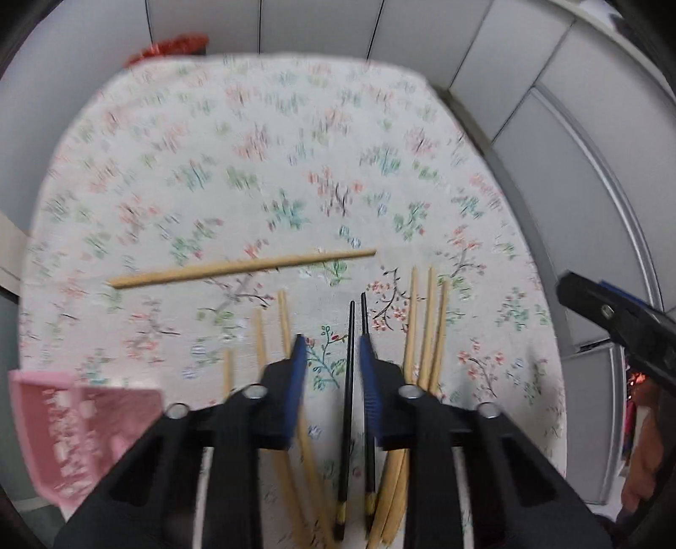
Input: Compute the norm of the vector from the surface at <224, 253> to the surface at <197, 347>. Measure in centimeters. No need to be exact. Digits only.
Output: 8
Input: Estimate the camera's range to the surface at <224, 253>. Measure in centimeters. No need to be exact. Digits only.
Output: 20
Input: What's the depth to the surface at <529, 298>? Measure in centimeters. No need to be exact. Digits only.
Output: 22
